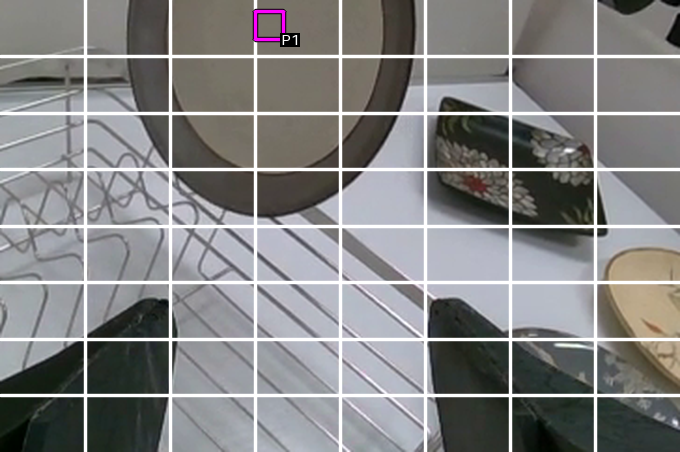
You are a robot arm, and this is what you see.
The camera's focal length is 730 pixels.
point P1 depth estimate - 0.44 meters
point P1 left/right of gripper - Left
